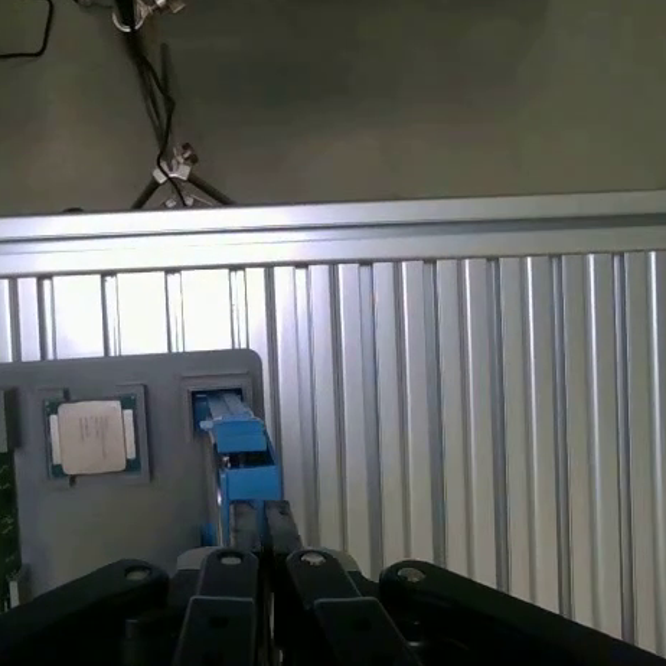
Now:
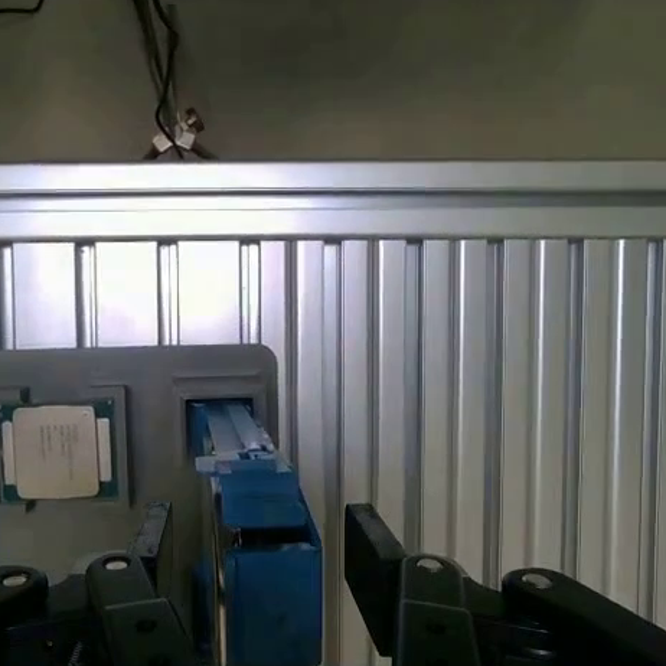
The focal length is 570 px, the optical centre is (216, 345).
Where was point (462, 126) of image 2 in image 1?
[437, 145]
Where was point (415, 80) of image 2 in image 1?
[393, 104]
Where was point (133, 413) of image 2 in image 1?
[150, 404]
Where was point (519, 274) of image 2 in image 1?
[450, 286]
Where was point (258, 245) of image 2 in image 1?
[244, 271]
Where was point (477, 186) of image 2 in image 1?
[413, 219]
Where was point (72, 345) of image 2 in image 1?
[101, 354]
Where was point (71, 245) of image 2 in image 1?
[97, 276]
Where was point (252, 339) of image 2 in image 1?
[242, 344]
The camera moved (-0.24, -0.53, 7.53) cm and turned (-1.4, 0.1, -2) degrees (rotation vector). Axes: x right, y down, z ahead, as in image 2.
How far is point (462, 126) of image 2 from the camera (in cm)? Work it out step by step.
In image 1: (437, 145)
Lens distortion: small
Without the rotation = (437, 145) rotated by (1.4, -0.1, 2) degrees = (445, 137)
Shift in x = 445 - 462 = -17 px
Pixels from centre = 445 - 216 = 229 px
Depth = (focal length * move right - pixels from centre * move ahead) / shift = (570 * (-0.24) - 229 * 7.53) / (-17) = (-136.8 - 1724.37) / (-17) = -1861.17 / (-17) = 109.5 cm
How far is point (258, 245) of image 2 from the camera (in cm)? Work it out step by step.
In image 1: (244, 271)
Lens distortion: small
Without the rotation = (244, 271) rotated by (1.4, -0.1, 2) degrees = (246, 258)
Shift in y = 258 - 245 = 13 px
Pixels from centre = 258 - 345 = -87 px
Depth = (focal length * move down - pixels from centre * move ahead) / shift = (570 * (-0.53) - (-87) * 7.53) / 13 = (-302.1 - (-655.11)) / 13 = 353.01 / 13 = 27.2 cm
